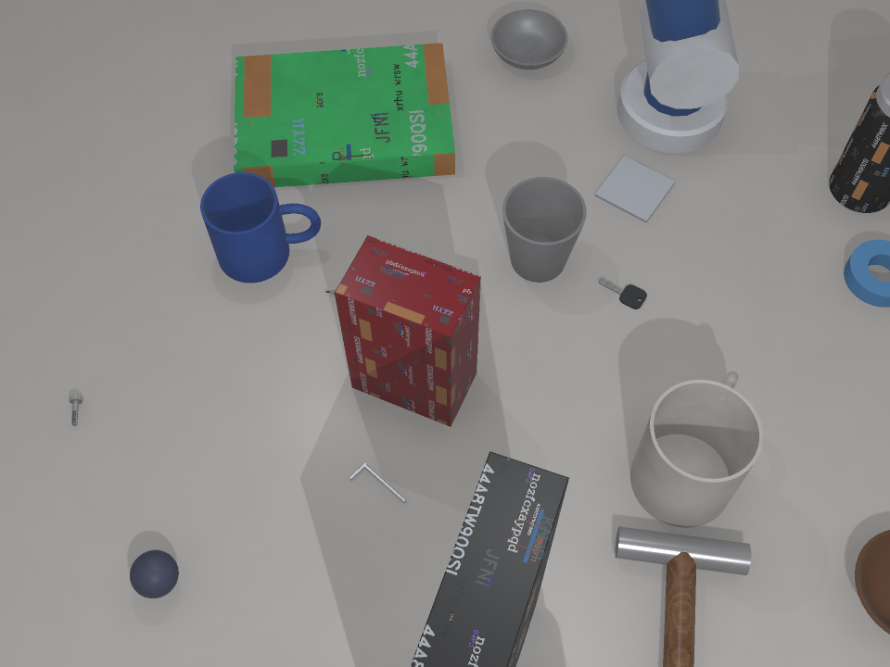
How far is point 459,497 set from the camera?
93.2cm

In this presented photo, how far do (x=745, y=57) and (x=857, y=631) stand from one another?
64.4 centimetres

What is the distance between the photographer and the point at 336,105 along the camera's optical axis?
1112 millimetres

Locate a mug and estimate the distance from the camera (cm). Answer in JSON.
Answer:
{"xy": [245, 212], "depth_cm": 105.7}

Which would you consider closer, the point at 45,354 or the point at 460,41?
the point at 45,354

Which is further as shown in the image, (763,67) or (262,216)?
(763,67)

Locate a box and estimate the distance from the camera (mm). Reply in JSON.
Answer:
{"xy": [410, 329], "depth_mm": 835}

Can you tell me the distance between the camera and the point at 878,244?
1040mm

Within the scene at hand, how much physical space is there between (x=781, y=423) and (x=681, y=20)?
0.388 meters

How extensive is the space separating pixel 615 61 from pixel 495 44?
0.137m

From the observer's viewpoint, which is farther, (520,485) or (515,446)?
(515,446)

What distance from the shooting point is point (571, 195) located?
1001 millimetres

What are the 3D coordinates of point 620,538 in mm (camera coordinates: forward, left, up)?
(885, -148, -173)

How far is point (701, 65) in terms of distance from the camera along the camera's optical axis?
1017 mm

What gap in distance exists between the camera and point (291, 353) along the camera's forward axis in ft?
3.297

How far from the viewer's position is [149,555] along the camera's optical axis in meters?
0.870

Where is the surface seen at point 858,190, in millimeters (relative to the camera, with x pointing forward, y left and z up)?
(1050, -414, 143)

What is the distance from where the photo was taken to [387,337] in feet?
2.838

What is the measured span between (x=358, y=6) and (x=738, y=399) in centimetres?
66.8
